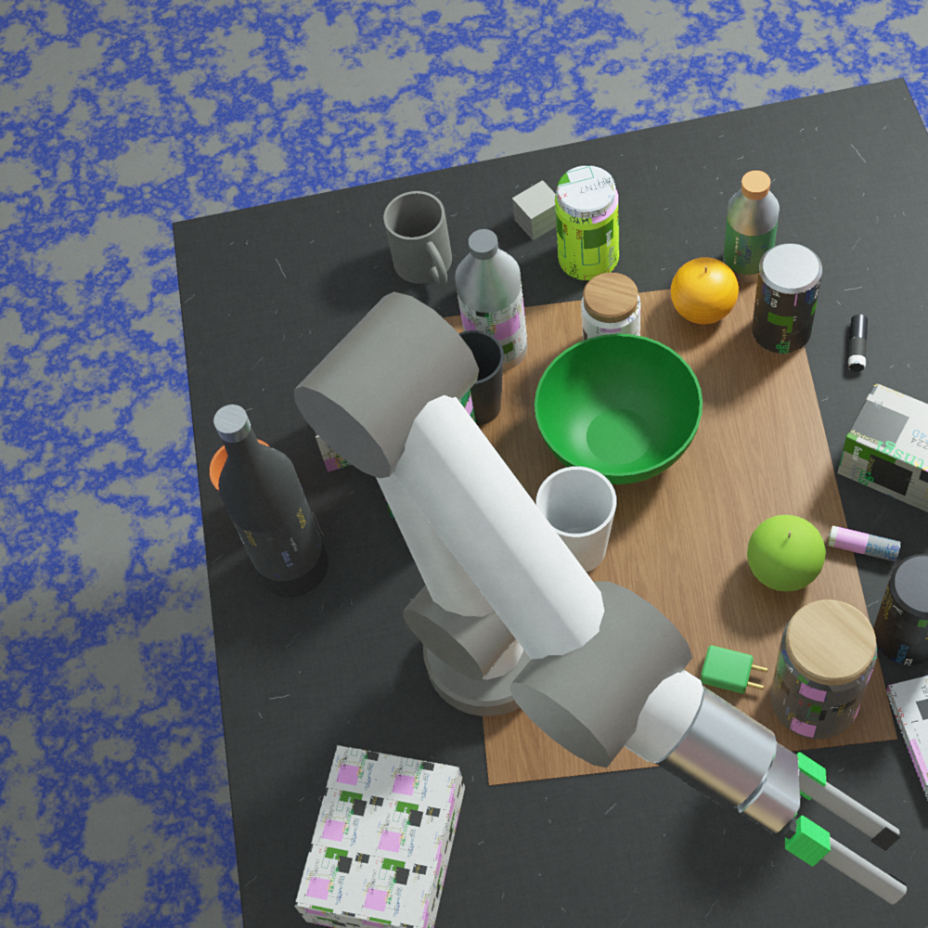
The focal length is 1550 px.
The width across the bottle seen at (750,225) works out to 0.05 m.
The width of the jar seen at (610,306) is 0.06 m.
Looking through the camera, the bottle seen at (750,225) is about 1.70 m away.
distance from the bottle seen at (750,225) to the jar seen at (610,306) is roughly 0.19 m
